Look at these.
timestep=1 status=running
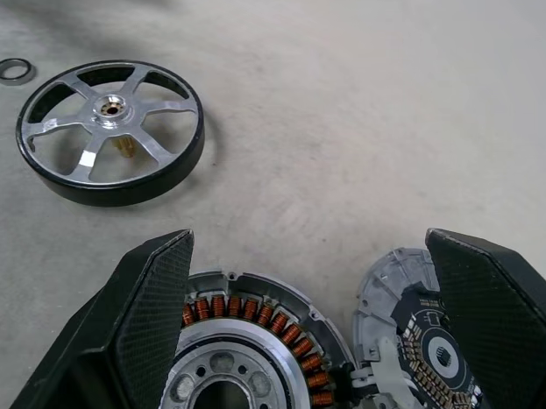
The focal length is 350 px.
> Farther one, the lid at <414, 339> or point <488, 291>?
the lid at <414, 339>
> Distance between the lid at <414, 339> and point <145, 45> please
approx. 222 millimetres
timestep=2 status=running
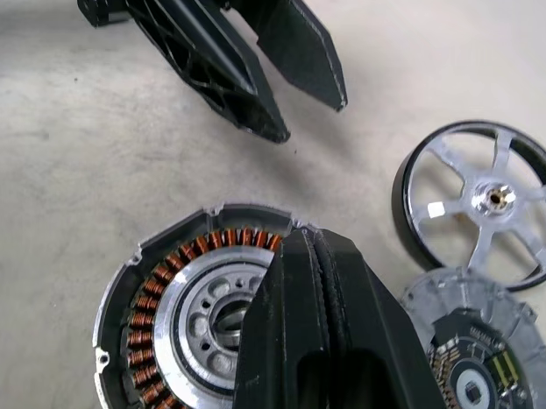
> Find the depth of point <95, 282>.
approx. 136 millimetres
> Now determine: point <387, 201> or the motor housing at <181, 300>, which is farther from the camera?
point <387, 201>
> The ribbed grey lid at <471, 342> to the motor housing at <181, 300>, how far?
approx. 107 millimetres
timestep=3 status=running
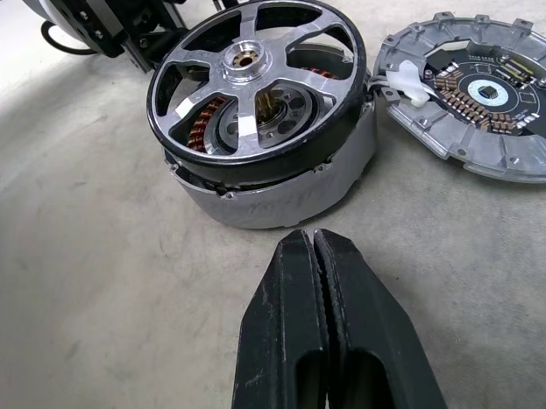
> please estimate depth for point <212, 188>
approx. 126 millimetres
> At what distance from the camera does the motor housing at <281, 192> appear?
approx. 116 millimetres
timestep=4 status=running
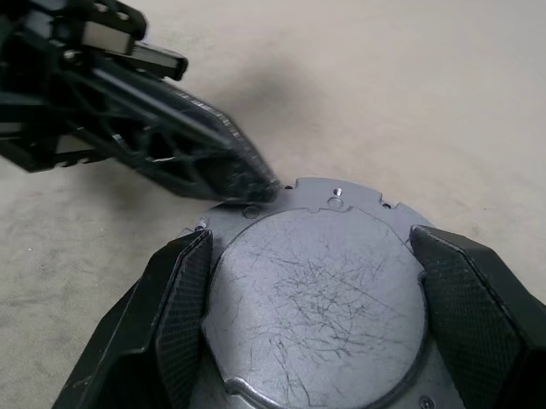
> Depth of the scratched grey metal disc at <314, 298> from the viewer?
approx. 89 millimetres
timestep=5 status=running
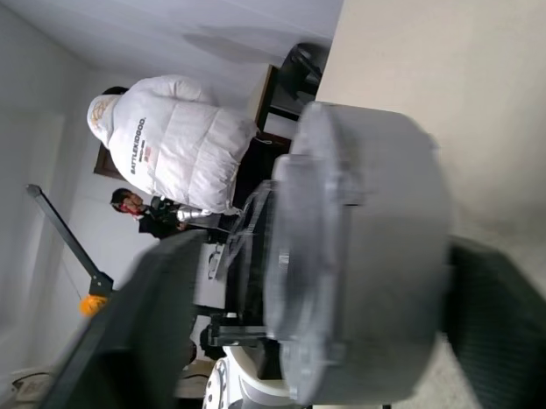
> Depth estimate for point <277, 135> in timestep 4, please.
approx. 177 millimetres
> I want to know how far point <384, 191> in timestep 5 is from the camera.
approx. 77 millimetres
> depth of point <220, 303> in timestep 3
approx. 124 millimetres
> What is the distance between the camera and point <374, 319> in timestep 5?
approx. 76 millimetres
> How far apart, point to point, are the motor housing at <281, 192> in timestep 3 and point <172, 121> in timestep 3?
approx. 48 millimetres
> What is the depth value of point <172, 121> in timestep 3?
approx. 125 millimetres
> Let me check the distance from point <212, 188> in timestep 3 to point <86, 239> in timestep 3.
approx. 76 millimetres
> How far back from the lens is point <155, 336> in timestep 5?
approx. 67 millimetres
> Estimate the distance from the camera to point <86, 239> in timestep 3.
approx. 160 millimetres
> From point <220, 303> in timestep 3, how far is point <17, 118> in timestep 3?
approx. 229 millimetres
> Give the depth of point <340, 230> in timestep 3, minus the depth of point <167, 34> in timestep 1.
-99 millimetres
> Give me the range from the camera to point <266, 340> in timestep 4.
approx. 82 millimetres
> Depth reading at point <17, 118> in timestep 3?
approx. 247 millimetres
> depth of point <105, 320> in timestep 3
approx. 132 millimetres
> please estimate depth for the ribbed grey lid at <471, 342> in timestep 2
approx. 129 millimetres
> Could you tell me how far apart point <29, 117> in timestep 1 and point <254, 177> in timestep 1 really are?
approx. 106 millimetres
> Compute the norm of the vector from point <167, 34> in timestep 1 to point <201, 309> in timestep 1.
approx. 186 millimetres
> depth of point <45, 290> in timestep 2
approx. 132 millimetres
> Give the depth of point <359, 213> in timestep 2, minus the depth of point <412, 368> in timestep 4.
90 millimetres
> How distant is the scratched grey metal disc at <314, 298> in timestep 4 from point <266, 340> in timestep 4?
approx. 16 millimetres
